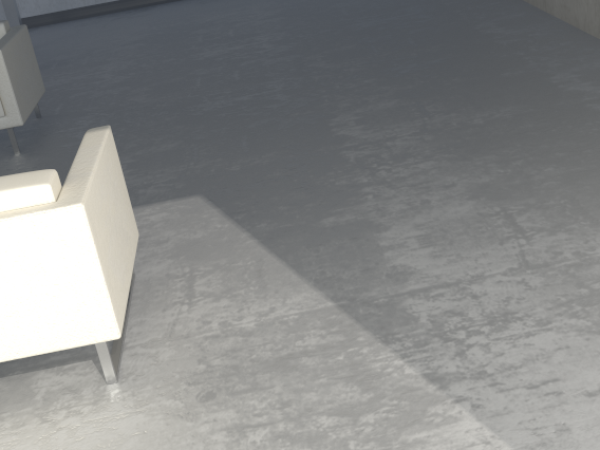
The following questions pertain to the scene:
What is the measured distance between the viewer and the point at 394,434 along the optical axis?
93.6 inches

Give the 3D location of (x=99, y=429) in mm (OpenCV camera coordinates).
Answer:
(-562, 575, 2638)

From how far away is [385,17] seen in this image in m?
7.21

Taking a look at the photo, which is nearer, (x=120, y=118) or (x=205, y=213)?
(x=205, y=213)

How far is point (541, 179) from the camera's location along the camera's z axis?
3751mm

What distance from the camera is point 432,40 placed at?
625 centimetres

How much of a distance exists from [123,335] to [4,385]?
398 millimetres

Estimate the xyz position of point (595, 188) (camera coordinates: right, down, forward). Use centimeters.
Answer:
(113, -14, 357)

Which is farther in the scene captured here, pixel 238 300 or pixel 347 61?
pixel 347 61

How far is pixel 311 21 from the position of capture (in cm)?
755

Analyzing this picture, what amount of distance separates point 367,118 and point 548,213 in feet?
5.40

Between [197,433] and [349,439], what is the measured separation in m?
0.43

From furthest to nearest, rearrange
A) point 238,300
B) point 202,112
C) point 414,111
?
point 202,112 → point 414,111 → point 238,300

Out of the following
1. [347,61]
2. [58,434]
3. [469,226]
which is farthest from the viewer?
[347,61]

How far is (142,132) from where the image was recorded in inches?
212

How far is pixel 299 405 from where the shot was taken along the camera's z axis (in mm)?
2576

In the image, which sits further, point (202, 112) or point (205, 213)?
point (202, 112)

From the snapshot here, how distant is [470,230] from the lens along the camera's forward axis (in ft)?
11.2

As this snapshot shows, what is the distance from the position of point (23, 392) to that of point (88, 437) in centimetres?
40

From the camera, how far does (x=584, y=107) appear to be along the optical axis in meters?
4.47

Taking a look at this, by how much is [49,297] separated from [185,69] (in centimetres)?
423

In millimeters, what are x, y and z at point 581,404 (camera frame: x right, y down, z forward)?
(715, 454, 2359)

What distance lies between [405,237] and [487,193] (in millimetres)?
461
